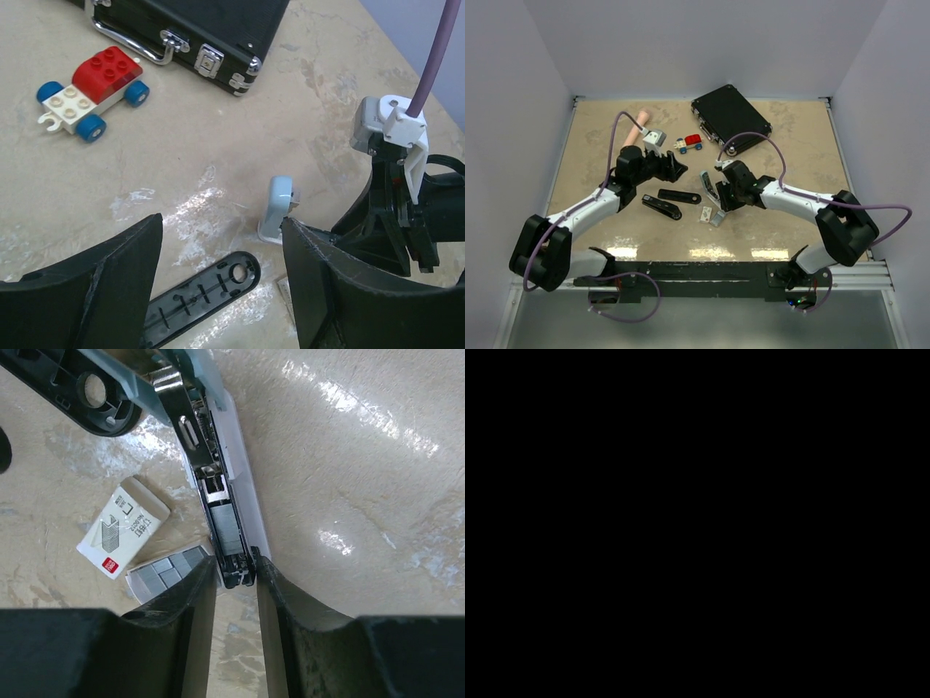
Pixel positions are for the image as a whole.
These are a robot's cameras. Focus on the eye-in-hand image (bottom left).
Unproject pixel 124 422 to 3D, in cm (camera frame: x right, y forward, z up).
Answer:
(-6.0, 15.0, 5.6)

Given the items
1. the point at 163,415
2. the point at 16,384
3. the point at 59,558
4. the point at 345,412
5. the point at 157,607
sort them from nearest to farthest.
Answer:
the point at 157,607 < the point at 163,415 < the point at 345,412 < the point at 16,384 < the point at 59,558

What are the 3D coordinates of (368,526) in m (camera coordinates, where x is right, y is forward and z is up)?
(0.070, 0.154, 0.001)

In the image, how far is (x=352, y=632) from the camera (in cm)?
3.4

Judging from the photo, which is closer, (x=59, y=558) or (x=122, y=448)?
(x=122, y=448)

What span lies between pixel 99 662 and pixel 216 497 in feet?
0.337

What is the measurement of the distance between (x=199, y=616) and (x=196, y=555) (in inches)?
3.30

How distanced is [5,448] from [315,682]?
20.8cm

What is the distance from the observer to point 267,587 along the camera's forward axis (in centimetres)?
9.9

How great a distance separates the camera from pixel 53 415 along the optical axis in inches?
6.29

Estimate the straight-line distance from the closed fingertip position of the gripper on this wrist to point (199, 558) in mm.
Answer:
28

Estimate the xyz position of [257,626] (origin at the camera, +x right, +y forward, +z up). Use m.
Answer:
(0.013, 0.190, -0.066)

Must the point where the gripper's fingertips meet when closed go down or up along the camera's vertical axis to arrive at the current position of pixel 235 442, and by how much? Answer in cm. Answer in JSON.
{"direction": "up", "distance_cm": 5.7}

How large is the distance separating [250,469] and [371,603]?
0.350 ft

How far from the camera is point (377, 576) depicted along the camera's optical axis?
164mm

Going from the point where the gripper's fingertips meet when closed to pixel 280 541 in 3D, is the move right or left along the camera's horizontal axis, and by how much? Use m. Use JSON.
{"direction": "right", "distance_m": 0.026}

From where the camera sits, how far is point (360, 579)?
166mm

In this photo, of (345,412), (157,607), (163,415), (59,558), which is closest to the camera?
(157,607)

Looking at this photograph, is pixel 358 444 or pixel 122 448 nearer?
pixel 358 444

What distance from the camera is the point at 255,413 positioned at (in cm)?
14.2

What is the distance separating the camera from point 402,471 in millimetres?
141

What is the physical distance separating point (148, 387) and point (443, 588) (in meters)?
0.180

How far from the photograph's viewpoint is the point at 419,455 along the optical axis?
0.137 metres

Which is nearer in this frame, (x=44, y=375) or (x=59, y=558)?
(x=44, y=375)

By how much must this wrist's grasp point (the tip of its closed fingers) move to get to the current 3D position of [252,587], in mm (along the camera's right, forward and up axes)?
(10, 30, -20)

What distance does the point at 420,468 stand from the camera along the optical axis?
5.48 inches
